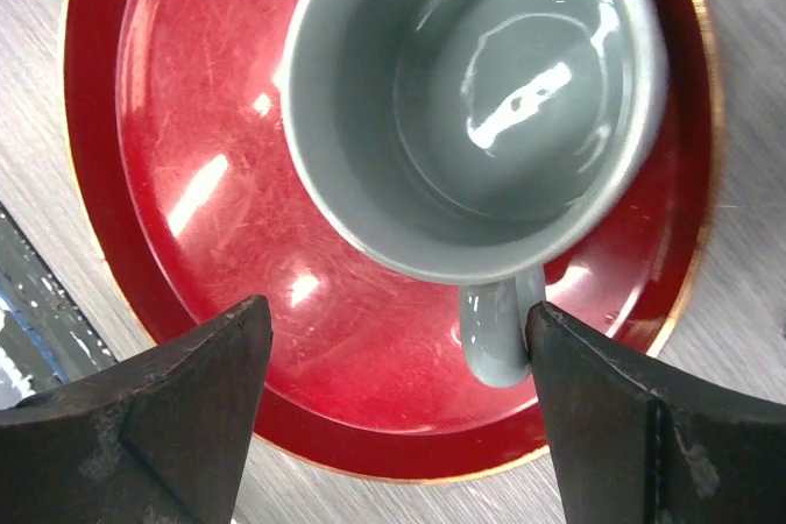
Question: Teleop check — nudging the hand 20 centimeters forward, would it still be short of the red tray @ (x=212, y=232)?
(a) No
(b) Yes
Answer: a

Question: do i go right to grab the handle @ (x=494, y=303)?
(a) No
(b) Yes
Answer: b

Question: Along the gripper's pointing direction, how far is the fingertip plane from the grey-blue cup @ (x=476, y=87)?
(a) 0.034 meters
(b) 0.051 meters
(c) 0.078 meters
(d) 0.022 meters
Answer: c

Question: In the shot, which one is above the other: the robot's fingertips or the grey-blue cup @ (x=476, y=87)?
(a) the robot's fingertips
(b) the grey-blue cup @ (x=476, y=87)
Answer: b

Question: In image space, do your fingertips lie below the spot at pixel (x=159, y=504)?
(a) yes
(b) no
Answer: b

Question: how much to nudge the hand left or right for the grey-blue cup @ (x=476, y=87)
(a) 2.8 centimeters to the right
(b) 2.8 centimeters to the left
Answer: a

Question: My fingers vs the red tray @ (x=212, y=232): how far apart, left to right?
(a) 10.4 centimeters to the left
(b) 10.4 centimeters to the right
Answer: a

